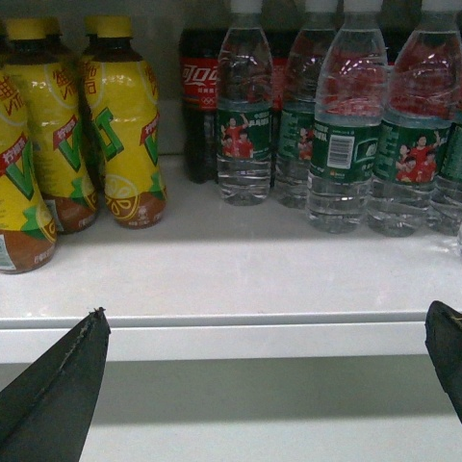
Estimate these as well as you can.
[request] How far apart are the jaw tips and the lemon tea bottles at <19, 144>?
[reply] 282mm
